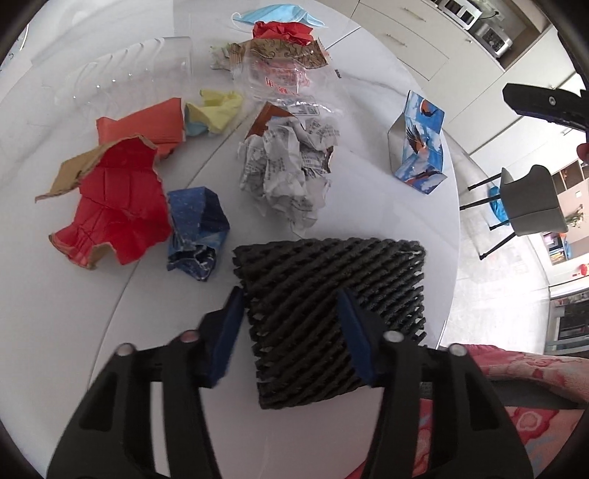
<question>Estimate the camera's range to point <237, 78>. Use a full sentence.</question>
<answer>Seen from the camera, point <237, 78> lies at a depth of 0.196 m.</answer>
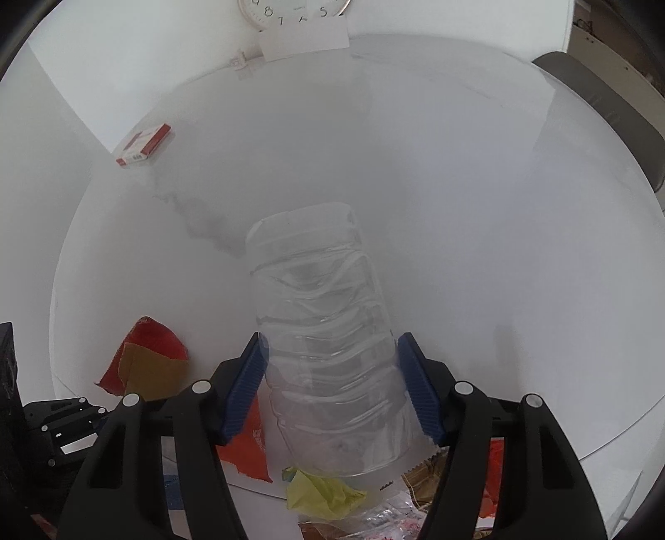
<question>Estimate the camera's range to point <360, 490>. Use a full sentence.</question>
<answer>Seen from the camera, point <360, 490> lies at a depth of 0.129 m.</answer>
